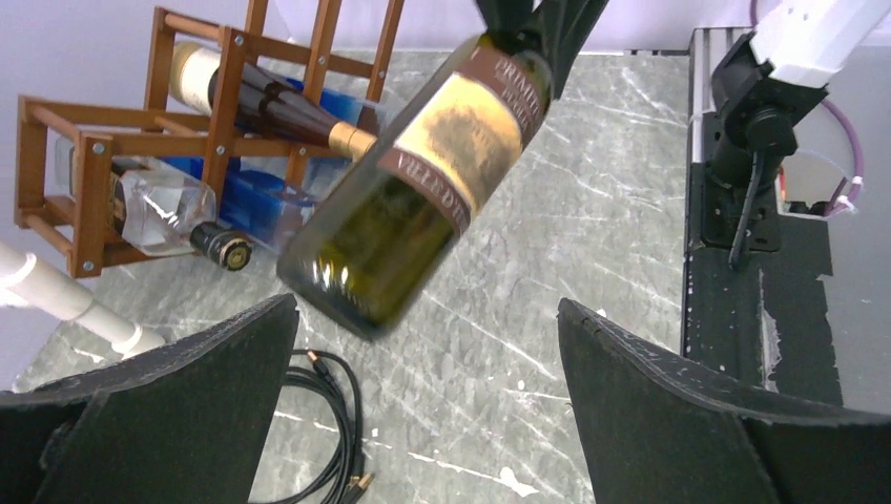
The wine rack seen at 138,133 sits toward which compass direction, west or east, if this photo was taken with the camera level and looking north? west
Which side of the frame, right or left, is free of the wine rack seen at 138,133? right
